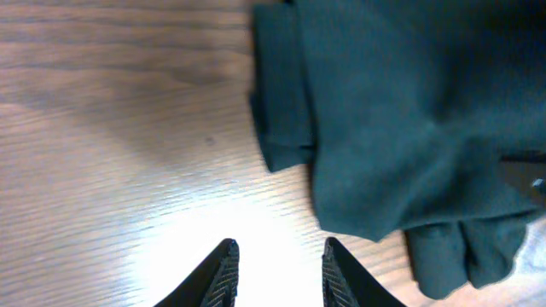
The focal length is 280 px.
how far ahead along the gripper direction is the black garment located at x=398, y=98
~12.9 cm

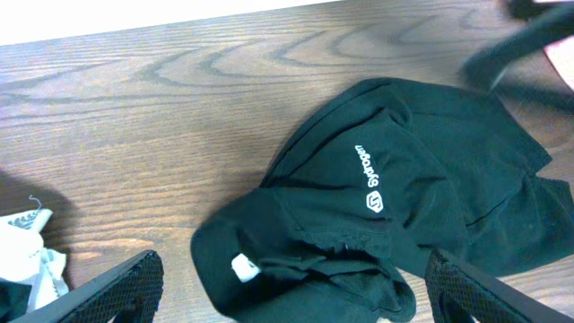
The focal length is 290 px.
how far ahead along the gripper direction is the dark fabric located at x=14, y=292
~11.2 cm

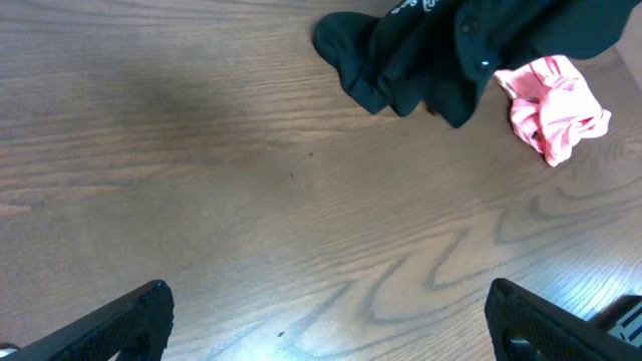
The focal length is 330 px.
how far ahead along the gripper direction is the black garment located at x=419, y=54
~37.7 cm

